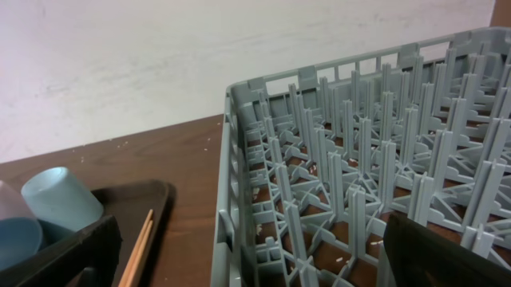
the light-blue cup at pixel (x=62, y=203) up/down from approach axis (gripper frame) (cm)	14 down
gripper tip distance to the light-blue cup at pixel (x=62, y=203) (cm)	35
